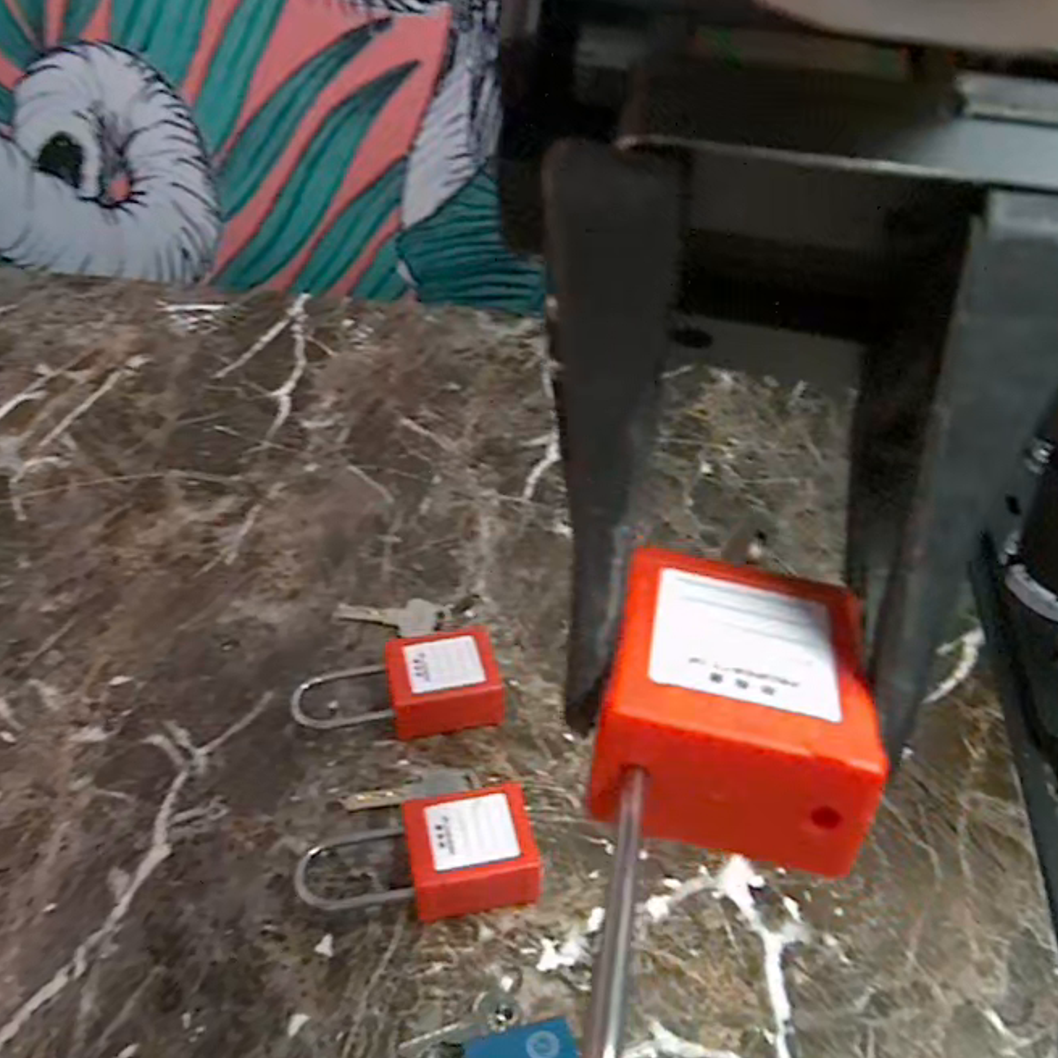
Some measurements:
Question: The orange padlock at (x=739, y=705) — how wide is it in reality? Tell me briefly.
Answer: Looks like 38 millimetres.

